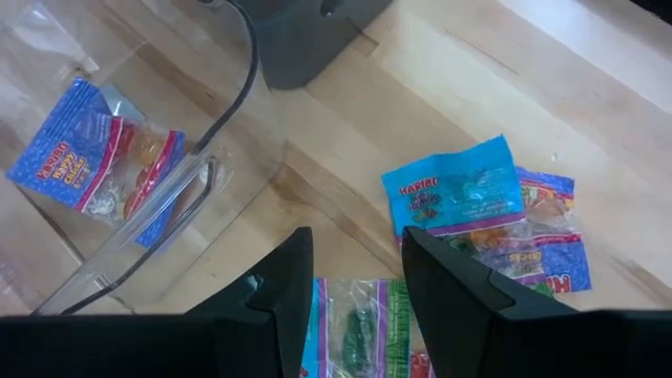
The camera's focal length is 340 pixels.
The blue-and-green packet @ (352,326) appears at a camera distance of 19 cm.
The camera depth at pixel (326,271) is 20 cm.
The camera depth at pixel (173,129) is 23 cm.
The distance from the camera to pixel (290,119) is 22 cm.
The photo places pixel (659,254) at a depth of 19 cm.
